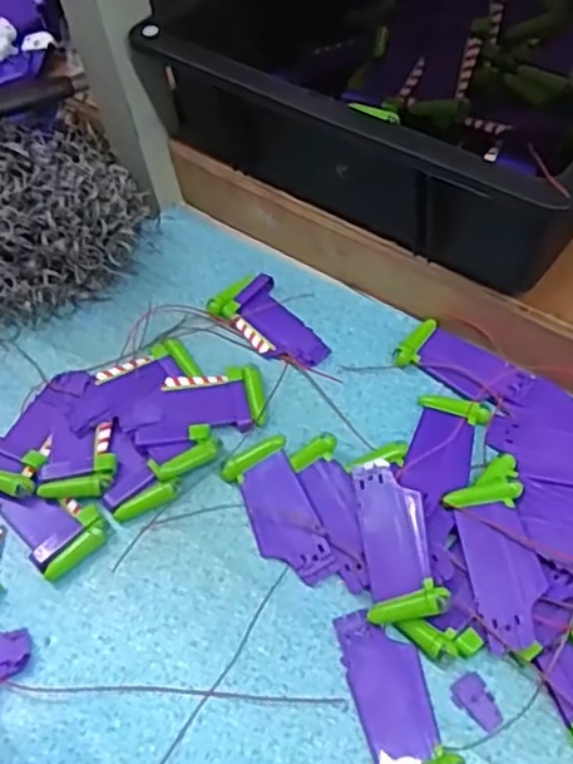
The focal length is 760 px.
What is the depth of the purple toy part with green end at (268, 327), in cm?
52.4
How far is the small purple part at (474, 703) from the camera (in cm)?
37.5
